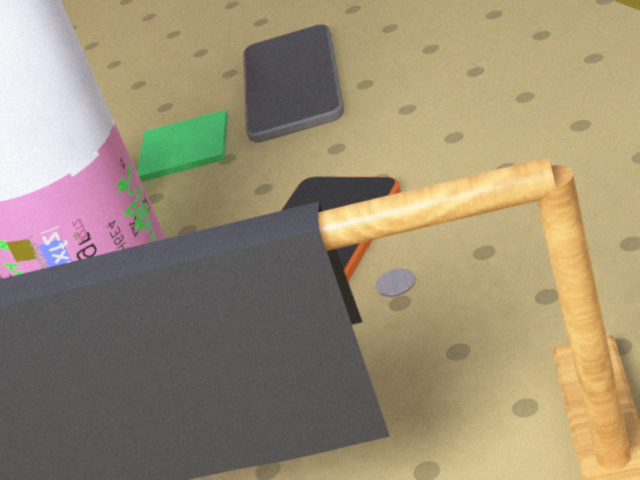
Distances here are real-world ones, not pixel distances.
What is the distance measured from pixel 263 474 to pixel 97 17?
64.2 centimetres

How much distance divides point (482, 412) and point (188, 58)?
0.508 m

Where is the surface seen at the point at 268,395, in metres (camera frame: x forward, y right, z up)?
(0.505, -0.021, -0.062)

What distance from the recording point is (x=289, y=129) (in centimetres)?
87.0

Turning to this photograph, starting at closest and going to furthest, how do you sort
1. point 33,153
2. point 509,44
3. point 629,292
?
1. point 33,153
2. point 629,292
3. point 509,44

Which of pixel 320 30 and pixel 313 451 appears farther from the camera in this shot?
pixel 320 30

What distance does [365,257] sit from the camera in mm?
733

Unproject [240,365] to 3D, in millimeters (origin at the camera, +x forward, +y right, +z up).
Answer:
(497, -31, -49)

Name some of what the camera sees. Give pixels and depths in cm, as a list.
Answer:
- tile [183, 145]: 89.3 cm
- phone [291, 84]: 91.4 cm

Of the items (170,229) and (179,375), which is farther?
(170,229)

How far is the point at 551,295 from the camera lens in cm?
65.9

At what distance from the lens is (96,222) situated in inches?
23.59

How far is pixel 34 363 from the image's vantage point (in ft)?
1.633

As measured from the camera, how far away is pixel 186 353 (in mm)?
495

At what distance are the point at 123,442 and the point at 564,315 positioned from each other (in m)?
0.186

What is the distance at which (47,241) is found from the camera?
593 mm

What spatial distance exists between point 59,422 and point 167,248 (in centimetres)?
9.2

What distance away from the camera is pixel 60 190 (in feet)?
1.912
